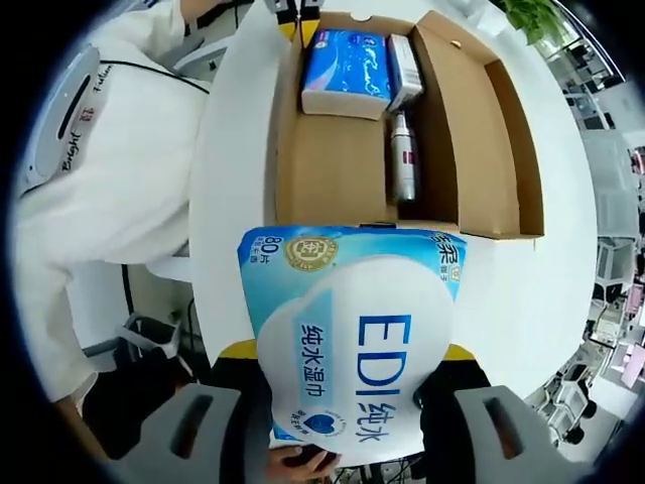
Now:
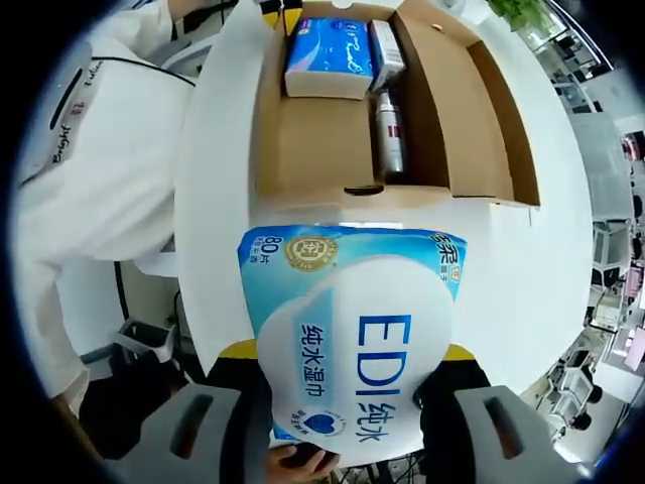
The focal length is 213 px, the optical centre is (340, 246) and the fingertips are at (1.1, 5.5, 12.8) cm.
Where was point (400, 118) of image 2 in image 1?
[415, 143]
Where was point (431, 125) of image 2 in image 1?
[445, 154]
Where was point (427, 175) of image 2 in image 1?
[438, 205]
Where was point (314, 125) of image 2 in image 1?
[330, 145]
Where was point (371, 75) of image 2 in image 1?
[388, 97]
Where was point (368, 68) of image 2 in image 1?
[386, 89]
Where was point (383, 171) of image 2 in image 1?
[395, 199]
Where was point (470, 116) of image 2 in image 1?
[484, 144]
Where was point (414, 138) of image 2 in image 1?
[428, 165]
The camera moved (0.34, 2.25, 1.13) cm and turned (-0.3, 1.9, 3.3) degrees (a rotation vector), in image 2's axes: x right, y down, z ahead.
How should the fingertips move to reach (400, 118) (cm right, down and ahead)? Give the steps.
Same point in image 1: (415, 143)
Lens distortion: too large to triangulate
Estimated depth ≈ 20.5 cm
Right of the camera ≈ 6.9 cm
Down from the camera ≈ -14.6 cm
From the fingertips = (right, down, depth) − fingertips = (6.9, -14.6, 20.5) − (1.1, 5.5, 12.8) = (5.8, -20.1, 7.7) cm
If I closed now, would that point be between the fingertips? no
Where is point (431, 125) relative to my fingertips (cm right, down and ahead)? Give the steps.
Same point in image 1: (445, 154)
Lens distortion: too large to triangulate
Estimated depth ≈ 16.1 cm
Right of the camera ≈ 8.5 cm
Down from the camera ≈ -11.2 cm
From the fingertips = (right, down, depth) − fingertips = (8.5, -11.2, 16.1) − (1.1, 5.5, 12.8) = (7.4, -16.7, 3.3) cm
If I closed now, would that point be between the fingertips? no
